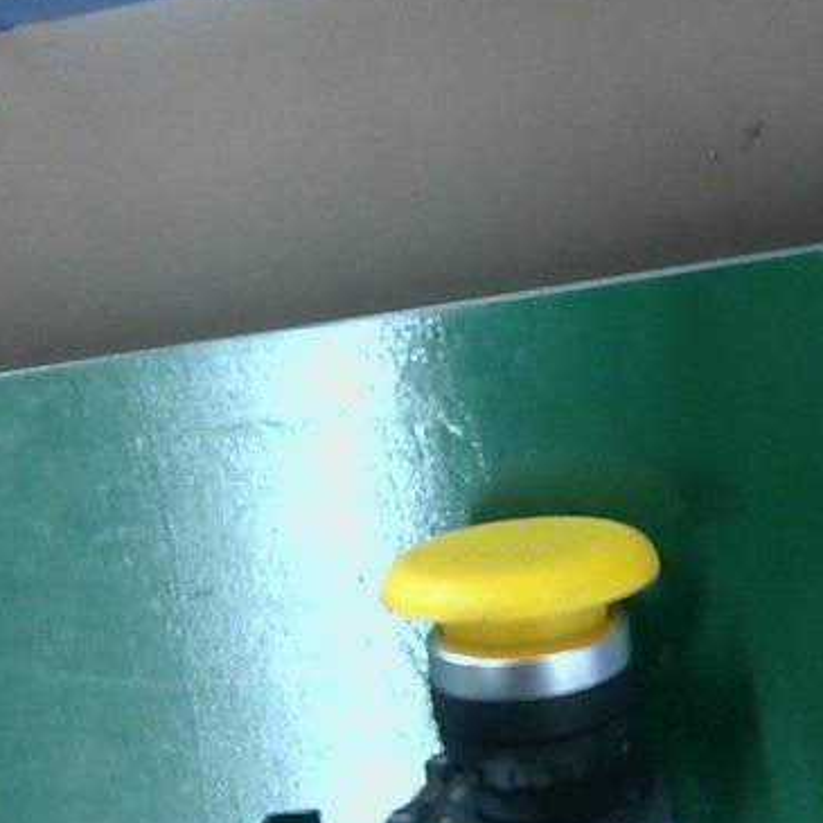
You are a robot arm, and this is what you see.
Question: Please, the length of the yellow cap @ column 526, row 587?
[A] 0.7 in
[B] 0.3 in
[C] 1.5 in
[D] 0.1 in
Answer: [C] 1.5 in

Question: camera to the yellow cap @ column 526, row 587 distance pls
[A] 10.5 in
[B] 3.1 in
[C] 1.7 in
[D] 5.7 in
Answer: [D] 5.7 in

